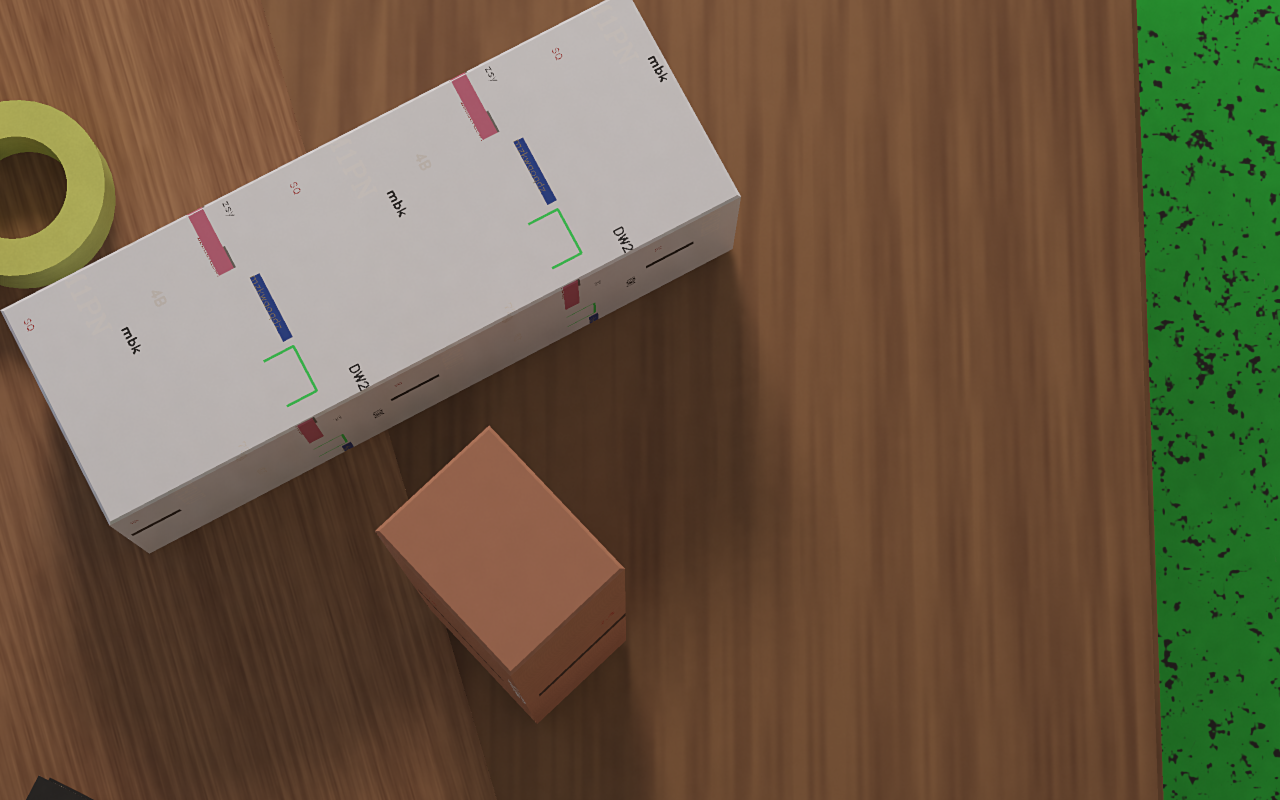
the box near (x=377, y=275) camera depth: 83.1 centimetres.
camera-to-point at (x=576, y=513) distance: 89.1 centimetres.
depth reading for the point at (x=891, y=227): 90.6 centimetres.
